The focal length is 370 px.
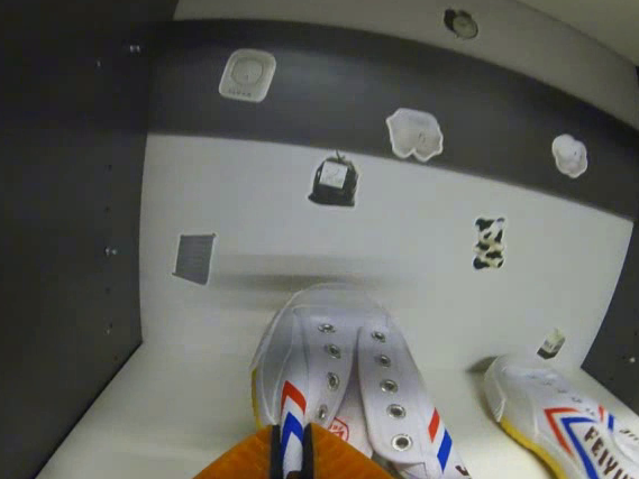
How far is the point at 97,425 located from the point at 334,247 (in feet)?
0.711

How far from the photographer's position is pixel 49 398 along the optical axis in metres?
0.131

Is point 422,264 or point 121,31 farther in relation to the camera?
point 422,264

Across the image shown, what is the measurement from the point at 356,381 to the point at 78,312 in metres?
0.159

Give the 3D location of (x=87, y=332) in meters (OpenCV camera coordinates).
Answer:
(-0.140, 0.062, 0.177)

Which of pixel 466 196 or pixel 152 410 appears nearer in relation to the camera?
pixel 152 410

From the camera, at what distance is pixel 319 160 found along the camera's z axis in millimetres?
243

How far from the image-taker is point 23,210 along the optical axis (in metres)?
0.112

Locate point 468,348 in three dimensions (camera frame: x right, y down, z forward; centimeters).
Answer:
(13.9, 11.0, 29.4)

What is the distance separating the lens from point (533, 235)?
0.268 m

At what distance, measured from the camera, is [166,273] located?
0.846 feet

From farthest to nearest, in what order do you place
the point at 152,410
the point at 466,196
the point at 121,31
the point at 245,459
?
the point at 466,196 → the point at 152,410 → the point at 121,31 → the point at 245,459

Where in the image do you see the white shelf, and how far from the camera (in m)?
[112,454], 0.143 m

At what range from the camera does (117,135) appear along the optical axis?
0.187 m

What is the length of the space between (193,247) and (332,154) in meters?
0.127

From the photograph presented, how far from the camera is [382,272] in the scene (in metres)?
0.269

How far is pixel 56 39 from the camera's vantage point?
0.100 m

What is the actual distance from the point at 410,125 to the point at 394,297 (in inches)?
5.89
